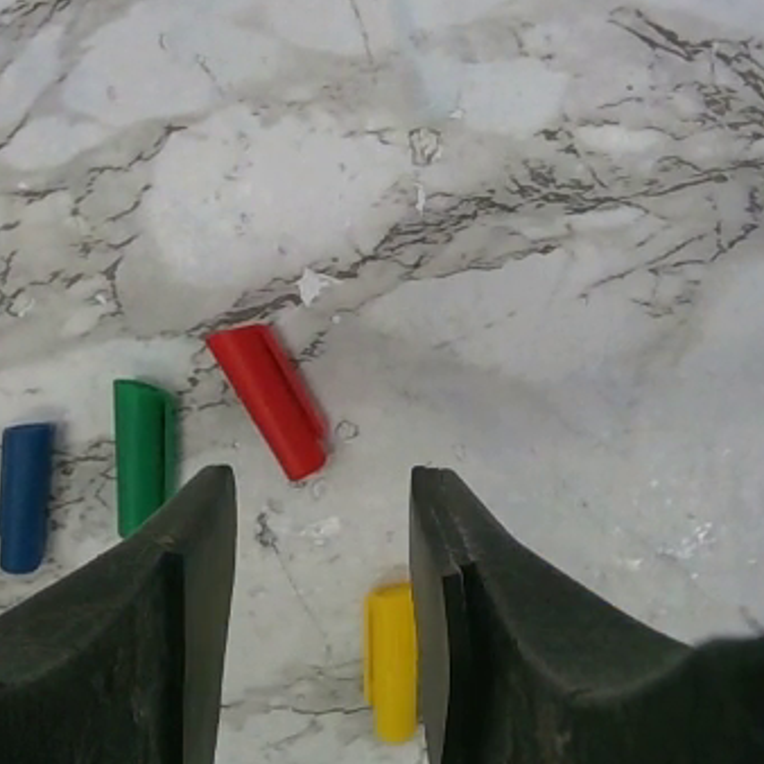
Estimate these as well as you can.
Pick the item nearer the photo's right edge: the blue cap seen at column 25, row 478 or the green cap seen at column 145, row 428?
1) the blue cap 2) the green cap
2) the green cap
If a scanner read the photo column by column starting from the left, which would it reach first: the blue cap seen at column 25, row 478 or the red cap seen at column 261, row 371?
1) the red cap 2) the blue cap
2) the blue cap
Would you be wrong to say the green cap seen at column 145, row 428 is in neither the centre nor the left of the picture?
1) yes 2) no
1) yes
Which way, right or left, is the wrong direction to pan the camera to centre the red cap seen at column 261, row 371?
1) left 2) right
2) right
